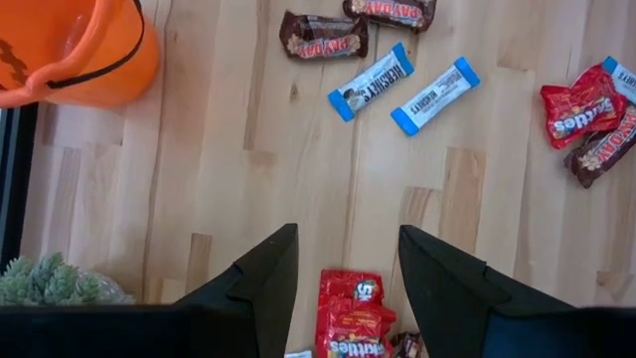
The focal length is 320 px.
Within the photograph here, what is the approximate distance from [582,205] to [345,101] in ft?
0.924

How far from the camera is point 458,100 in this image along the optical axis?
347mm

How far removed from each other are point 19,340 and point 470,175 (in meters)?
0.368

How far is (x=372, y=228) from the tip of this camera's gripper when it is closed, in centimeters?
24.4

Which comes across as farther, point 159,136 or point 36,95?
point 159,136

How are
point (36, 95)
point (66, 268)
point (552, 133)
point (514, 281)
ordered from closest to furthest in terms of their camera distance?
point (514, 281) → point (36, 95) → point (66, 268) → point (552, 133)

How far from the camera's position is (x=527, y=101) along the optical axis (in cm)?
34.7

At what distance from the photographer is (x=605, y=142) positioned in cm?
32.5

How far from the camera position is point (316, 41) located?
13.05 inches

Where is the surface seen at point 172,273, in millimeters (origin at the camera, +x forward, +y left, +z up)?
(348, 161, -100)

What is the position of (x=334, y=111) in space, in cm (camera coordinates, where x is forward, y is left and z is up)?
(34.8, -1.5, 7.6)

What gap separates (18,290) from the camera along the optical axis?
0.247 metres

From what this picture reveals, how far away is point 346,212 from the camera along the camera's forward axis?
13.68 inches

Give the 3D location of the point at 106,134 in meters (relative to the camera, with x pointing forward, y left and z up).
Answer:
(0.348, 0.234, 0.052)

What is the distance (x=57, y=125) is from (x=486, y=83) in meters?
0.471

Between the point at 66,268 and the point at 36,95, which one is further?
the point at 66,268

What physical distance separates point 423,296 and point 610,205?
38.7cm

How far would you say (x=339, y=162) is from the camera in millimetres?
348

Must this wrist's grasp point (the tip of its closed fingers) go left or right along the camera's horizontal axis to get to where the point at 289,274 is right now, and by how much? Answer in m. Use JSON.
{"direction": "left", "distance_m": 0.018}

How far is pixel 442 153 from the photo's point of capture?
0.347m

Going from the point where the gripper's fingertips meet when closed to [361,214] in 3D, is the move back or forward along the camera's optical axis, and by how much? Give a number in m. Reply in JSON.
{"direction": "forward", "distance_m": 0.238}

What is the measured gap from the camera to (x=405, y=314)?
0.346 m

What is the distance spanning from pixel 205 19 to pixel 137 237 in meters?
0.248

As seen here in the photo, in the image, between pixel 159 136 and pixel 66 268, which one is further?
pixel 159 136

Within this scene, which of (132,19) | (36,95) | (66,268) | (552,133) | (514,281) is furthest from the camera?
(552,133)

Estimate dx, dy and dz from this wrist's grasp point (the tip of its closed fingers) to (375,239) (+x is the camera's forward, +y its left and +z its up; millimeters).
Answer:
(238, -48, -42)

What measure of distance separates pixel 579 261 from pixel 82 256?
1.776 feet
